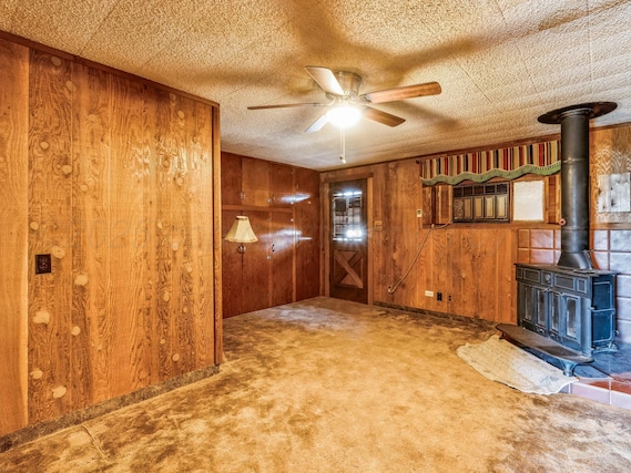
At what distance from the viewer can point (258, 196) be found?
5.43 metres

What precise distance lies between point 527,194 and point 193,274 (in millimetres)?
4099

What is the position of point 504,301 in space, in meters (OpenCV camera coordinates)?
(2.54, 0.88, 4.39)

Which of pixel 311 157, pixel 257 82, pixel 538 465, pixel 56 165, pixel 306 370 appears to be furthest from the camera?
pixel 311 157

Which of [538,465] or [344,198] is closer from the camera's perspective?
[538,465]

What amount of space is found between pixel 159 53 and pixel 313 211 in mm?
4416

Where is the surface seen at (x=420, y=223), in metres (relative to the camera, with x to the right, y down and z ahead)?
(1.67, -0.21, 5.17)

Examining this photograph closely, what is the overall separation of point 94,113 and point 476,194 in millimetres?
4492

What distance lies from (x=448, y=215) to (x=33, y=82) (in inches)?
187

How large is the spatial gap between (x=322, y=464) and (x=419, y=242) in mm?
3907

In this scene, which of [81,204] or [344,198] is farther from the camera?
[344,198]

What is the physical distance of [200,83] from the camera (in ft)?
8.59

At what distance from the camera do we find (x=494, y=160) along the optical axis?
14.4ft

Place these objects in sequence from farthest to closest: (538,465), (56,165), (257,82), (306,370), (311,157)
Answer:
(311,157) → (306,370) → (257,82) → (56,165) → (538,465)

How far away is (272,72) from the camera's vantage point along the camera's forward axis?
2426 mm

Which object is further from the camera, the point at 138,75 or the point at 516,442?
the point at 138,75

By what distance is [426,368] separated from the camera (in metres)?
3.11

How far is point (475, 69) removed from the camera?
7.78 ft

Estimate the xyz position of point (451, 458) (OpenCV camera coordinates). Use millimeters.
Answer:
(785, 1272, 1880)

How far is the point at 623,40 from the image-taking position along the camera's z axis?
198cm

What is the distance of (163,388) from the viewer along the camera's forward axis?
267 centimetres

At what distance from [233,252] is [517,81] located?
408 cm

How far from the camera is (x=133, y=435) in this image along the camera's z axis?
2.12m
